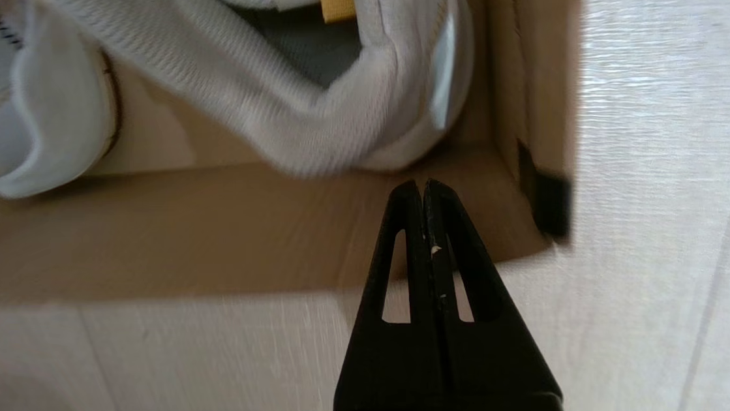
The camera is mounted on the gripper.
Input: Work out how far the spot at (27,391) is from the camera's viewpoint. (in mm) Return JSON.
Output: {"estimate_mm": 344}
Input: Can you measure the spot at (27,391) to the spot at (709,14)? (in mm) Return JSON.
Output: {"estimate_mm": 509}
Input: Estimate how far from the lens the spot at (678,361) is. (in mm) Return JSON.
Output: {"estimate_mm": 242}
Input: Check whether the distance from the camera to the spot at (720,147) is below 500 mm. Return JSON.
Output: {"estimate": true}
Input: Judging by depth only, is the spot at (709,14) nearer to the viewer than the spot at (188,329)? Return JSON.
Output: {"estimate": true}
